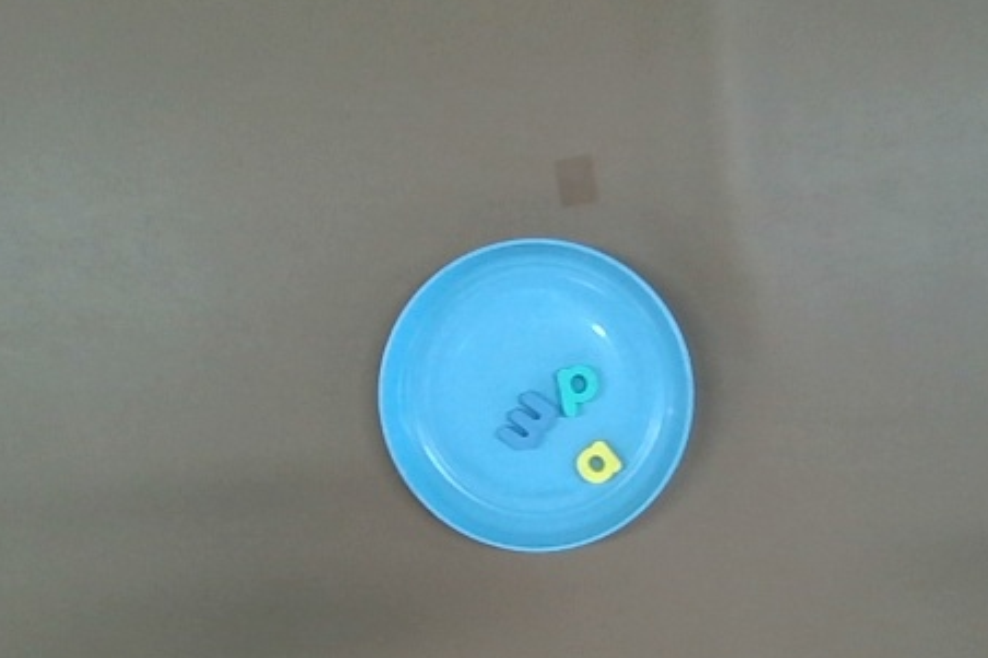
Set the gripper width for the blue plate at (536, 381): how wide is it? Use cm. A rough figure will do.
20 centimetres

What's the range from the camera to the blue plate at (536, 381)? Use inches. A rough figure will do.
22 inches

